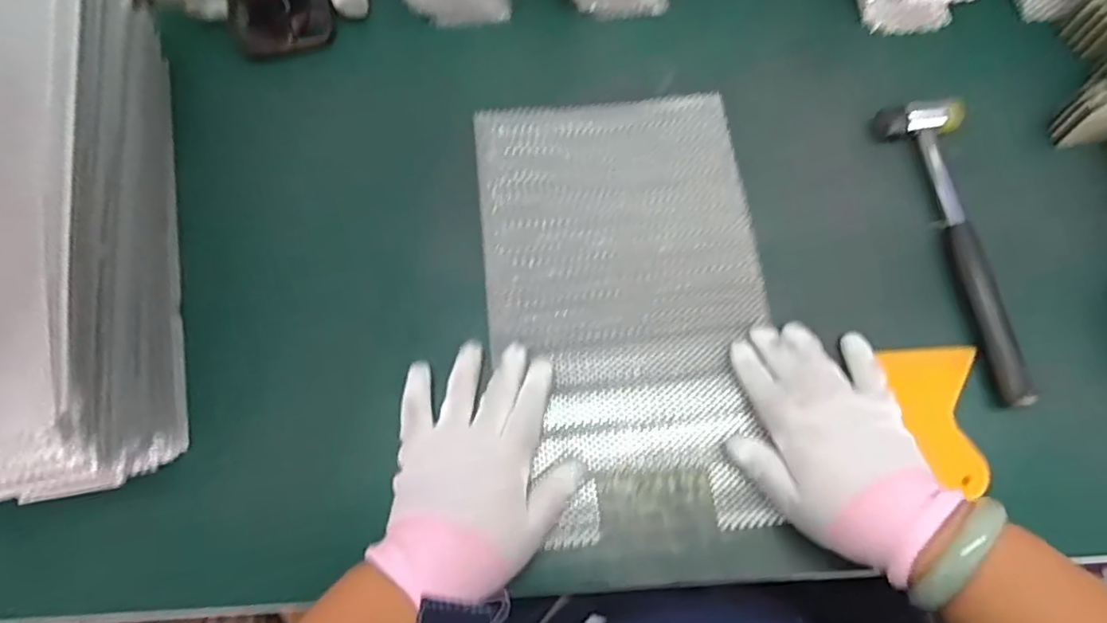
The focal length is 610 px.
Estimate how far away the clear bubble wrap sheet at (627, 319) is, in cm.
44.7
